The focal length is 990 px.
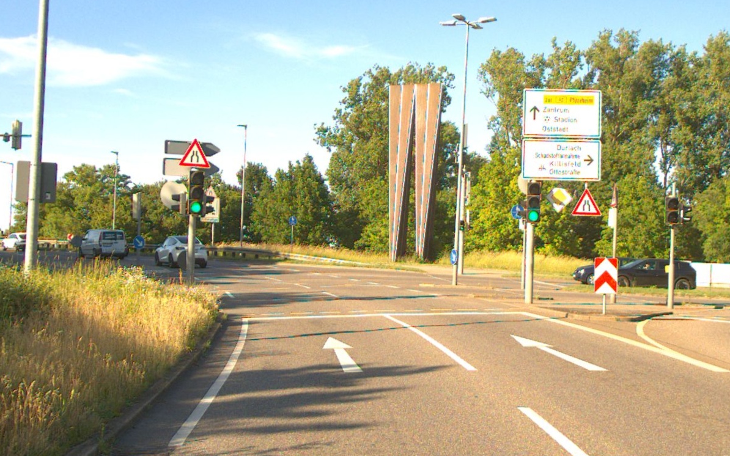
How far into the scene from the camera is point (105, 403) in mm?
8777

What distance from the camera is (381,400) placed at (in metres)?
10.2

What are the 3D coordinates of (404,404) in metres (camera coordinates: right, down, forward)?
(0.40, 1.70, 9.97)

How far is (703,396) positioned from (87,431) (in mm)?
6614

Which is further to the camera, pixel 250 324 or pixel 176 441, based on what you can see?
pixel 250 324

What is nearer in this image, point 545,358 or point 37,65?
point 545,358

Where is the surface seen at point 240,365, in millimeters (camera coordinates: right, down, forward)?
(-1702, 1794, 13538)

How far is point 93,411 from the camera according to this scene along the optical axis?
8379mm

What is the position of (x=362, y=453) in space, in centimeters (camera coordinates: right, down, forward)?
(-2, 166, 758)

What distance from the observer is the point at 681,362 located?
45.3 feet

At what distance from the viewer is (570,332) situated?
18401mm

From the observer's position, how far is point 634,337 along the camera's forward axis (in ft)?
57.5

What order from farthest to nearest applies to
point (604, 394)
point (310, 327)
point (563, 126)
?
point (563, 126), point (310, 327), point (604, 394)

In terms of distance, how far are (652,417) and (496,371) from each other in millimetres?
3372

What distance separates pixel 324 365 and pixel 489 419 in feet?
15.8

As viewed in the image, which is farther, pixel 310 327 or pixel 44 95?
pixel 310 327

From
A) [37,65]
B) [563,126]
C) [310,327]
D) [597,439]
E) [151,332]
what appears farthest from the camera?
[563,126]

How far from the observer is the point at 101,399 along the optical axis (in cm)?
892

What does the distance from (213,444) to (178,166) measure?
1937 cm

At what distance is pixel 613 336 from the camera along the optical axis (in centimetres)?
1752

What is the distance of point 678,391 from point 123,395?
6.07 meters

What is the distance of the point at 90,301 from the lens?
13.7 meters

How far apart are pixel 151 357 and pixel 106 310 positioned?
2.01 meters
